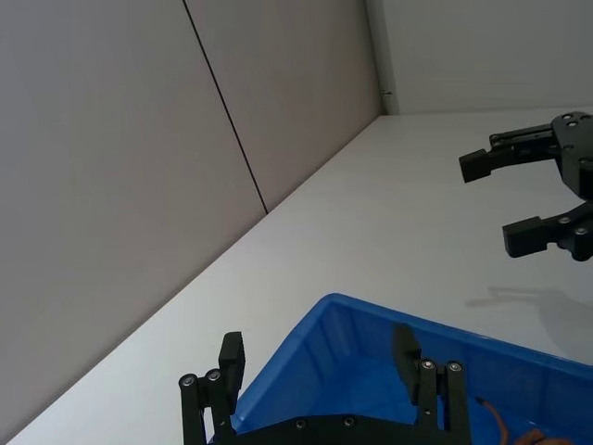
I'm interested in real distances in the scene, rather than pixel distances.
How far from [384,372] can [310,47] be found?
22.06 inches

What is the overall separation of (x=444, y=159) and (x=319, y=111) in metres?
0.25

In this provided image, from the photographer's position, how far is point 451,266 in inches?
16.07

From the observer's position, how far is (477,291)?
36.9 cm

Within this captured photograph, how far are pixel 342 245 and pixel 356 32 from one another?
1.634ft

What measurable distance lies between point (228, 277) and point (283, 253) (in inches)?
3.26

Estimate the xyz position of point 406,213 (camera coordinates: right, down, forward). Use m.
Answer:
(0.152, -0.005, 0.514)

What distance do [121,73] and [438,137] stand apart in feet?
1.76

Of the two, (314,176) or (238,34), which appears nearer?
(238,34)

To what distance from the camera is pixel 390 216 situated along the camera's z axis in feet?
1.70

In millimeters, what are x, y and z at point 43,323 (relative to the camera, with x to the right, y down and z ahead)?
(-277, 115, 392)

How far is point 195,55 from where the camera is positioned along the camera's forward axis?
494mm

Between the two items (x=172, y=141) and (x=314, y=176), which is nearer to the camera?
(x=172, y=141)

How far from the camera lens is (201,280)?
1.712ft

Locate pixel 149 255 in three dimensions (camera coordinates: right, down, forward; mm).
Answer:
(-196, 50, 480)

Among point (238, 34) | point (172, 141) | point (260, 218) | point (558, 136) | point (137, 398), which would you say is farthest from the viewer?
point (260, 218)

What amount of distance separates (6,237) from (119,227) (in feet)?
0.37

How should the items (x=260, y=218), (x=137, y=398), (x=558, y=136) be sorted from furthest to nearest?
(x=260, y=218) > (x=137, y=398) > (x=558, y=136)

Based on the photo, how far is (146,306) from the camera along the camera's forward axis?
486 mm

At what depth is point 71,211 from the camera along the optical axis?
0.40 metres

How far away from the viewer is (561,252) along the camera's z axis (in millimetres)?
379

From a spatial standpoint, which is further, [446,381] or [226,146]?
[226,146]

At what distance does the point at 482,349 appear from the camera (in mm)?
243
